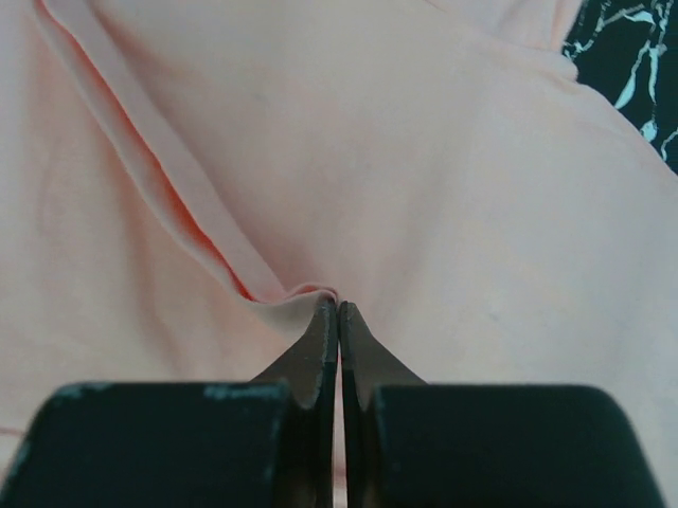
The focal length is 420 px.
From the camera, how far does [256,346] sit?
171mm

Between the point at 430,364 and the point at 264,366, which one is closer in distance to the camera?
the point at 264,366

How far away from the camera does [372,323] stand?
18.9cm

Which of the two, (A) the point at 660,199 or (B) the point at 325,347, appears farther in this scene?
(A) the point at 660,199

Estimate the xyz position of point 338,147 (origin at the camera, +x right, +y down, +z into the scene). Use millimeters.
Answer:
(-2, -47, 177)

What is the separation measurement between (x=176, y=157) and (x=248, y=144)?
1.09 inches

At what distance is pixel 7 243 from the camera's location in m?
0.139

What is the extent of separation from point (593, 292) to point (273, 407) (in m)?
0.247

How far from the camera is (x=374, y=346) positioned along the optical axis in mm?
103

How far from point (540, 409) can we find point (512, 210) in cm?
19.3

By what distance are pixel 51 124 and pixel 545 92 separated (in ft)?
0.714

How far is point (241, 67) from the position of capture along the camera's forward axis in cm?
16.1

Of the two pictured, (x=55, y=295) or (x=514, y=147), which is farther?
(x=514, y=147)

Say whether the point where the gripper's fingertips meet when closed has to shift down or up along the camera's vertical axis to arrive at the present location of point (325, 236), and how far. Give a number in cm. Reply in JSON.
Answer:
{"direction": "up", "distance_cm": 2.9}

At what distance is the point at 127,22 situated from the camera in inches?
5.77

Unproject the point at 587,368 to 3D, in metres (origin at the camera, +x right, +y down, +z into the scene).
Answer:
(0.141, 0.064, 0.237)

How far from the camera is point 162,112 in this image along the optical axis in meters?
0.153

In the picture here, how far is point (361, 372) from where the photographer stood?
0.086m

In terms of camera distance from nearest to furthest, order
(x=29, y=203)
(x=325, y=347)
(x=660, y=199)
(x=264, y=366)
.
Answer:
(x=325, y=347), (x=29, y=203), (x=264, y=366), (x=660, y=199)

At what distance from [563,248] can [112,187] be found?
21.6 centimetres

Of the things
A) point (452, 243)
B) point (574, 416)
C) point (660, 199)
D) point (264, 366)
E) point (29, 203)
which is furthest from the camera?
point (660, 199)

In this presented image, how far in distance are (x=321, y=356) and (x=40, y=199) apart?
0.118 metres

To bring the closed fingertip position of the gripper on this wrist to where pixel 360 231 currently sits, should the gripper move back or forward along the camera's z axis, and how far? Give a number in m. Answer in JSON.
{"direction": "forward", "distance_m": 0.034}

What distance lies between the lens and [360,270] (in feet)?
0.606

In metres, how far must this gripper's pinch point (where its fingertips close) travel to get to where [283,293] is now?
0.032

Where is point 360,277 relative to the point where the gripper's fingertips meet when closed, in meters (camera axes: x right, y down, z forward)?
(0.010, -0.011, 0.036)

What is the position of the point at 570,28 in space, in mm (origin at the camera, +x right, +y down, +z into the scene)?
(117, -118, 210)
